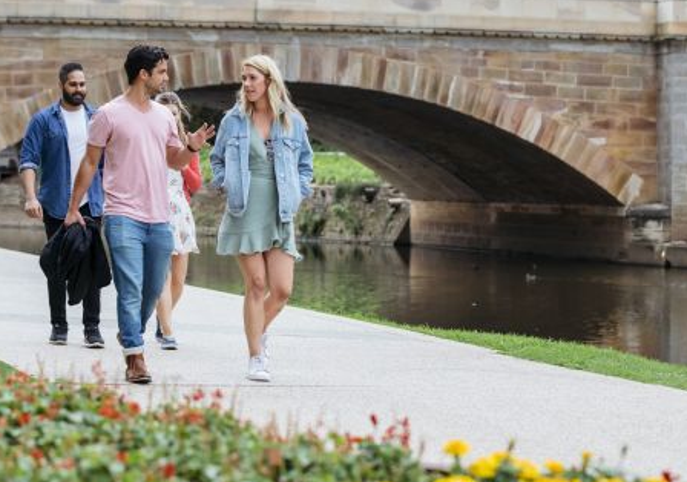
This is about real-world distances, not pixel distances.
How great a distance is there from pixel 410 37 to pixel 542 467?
39.3 m

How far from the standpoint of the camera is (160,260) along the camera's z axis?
15624 millimetres

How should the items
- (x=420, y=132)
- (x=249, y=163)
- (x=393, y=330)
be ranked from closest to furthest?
(x=249, y=163) < (x=393, y=330) < (x=420, y=132)

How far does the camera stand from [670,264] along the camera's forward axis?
171 feet

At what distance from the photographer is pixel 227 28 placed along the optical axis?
48.8 m

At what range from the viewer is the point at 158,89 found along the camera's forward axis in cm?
1566

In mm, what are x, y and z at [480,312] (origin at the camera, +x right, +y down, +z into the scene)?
(1707, 887, 38207)

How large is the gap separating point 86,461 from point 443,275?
139ft

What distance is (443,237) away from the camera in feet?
226

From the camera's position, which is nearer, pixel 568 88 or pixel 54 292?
pixel 54 292

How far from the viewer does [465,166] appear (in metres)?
62.3

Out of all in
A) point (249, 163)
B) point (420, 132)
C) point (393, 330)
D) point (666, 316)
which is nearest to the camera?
point (249, 163)

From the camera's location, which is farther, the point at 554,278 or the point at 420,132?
the point at 420,132

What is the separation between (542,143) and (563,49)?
5.51 ft

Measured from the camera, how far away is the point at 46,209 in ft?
60.0

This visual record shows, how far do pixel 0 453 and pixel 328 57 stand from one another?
132 feet

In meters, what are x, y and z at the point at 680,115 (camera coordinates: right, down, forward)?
(5.85, -2.17, 53.36)

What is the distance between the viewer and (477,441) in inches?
502

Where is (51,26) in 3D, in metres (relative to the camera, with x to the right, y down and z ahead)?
(-4.51, -3.31, 47.45)

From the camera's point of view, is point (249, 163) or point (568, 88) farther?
point (568, 88)

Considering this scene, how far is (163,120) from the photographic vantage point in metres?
15.7

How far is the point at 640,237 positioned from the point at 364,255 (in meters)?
11.1

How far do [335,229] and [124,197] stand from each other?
59.8 meters
